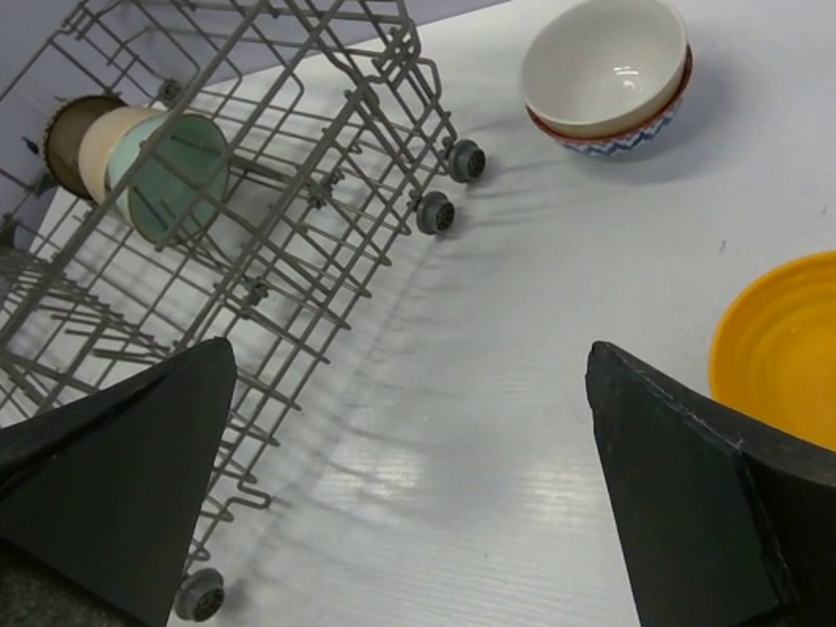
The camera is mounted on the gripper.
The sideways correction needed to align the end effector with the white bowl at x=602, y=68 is 0.14 m to the right.
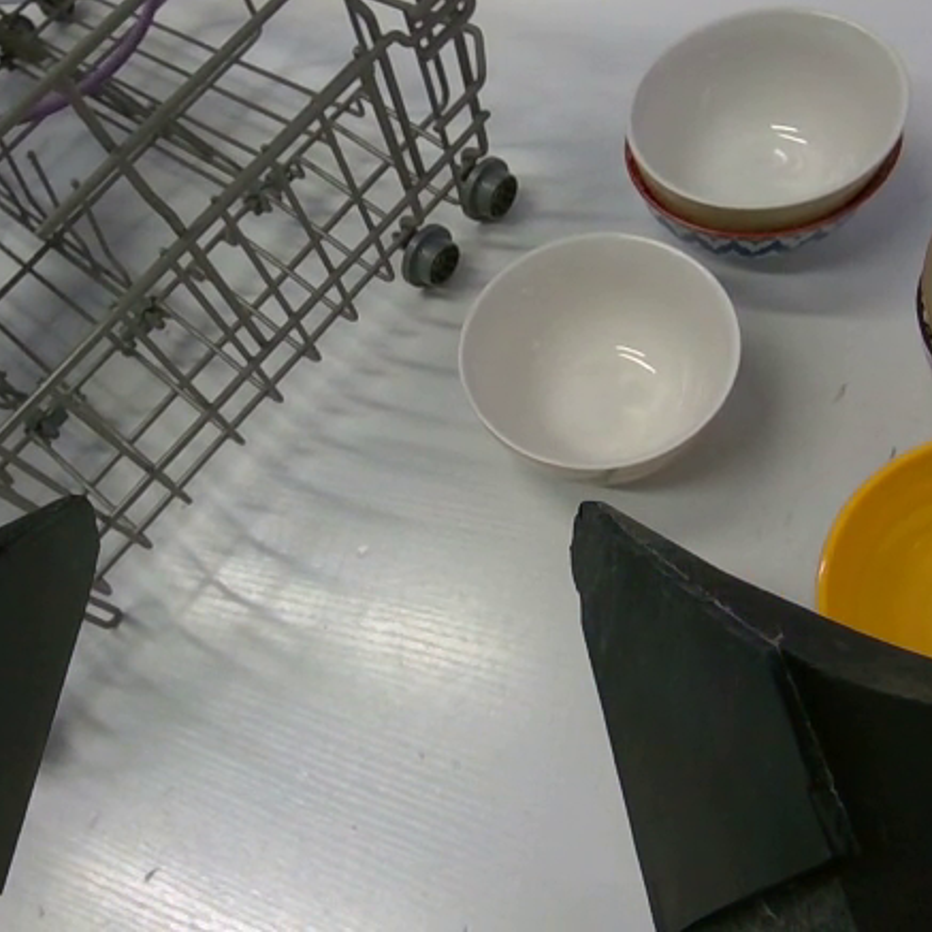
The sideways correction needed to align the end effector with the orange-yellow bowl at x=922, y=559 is 0.20 m to the right.
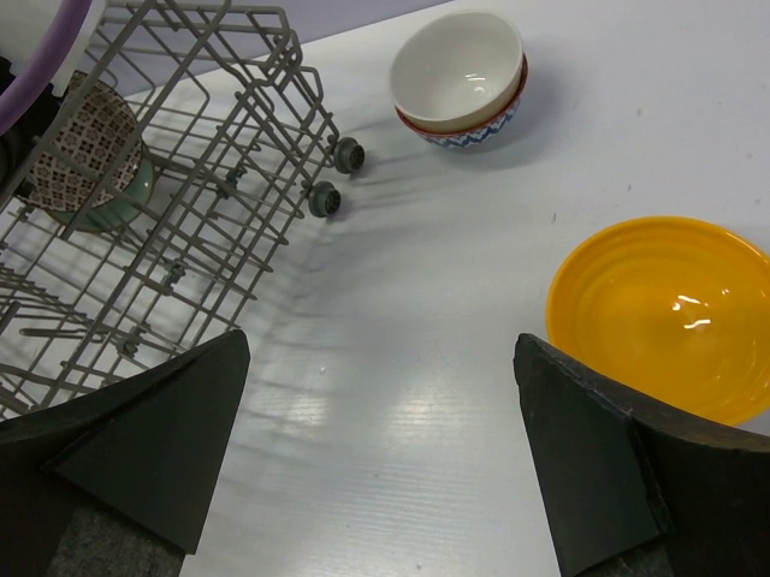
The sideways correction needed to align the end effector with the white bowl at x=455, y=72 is 0.06 m to the right.
